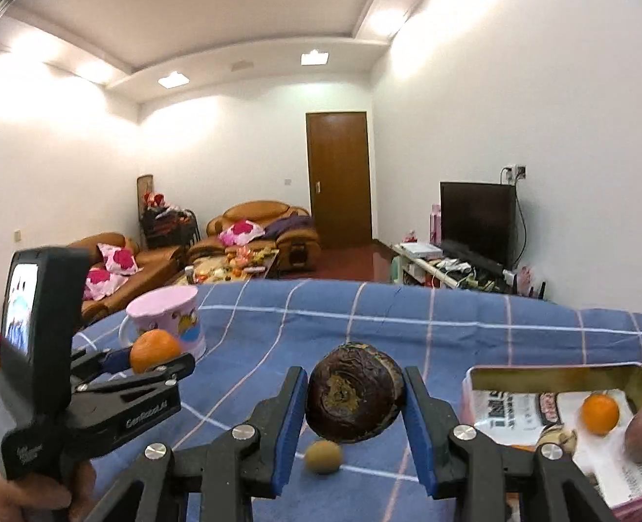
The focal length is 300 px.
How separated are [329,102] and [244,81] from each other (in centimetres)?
133.8

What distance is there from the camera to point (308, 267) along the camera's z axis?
3419 mm

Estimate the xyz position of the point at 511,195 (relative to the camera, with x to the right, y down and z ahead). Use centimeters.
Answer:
(93.6, -35.8, 126.3)

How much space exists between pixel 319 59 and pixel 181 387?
4340 mm

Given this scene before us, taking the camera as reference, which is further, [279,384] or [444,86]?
[444,86]

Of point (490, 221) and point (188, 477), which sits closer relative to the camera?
point (188, 477)

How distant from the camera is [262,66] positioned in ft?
11.62

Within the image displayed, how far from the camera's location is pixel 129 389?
0.14 m

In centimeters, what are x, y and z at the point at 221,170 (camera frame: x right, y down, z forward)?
(-145.4, -133.0, 409.5)

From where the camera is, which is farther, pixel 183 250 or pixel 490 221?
pixel 183 250

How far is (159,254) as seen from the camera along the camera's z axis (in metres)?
3.17

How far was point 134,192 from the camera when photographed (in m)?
3.85

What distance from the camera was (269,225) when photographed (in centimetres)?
369.6

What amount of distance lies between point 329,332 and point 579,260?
1.28 metres

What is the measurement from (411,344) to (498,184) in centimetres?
142.2

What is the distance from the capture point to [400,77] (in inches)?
112.71

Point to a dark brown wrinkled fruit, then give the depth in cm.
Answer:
(353, 398), 9.6 cm

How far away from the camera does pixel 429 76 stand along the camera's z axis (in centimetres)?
221.3
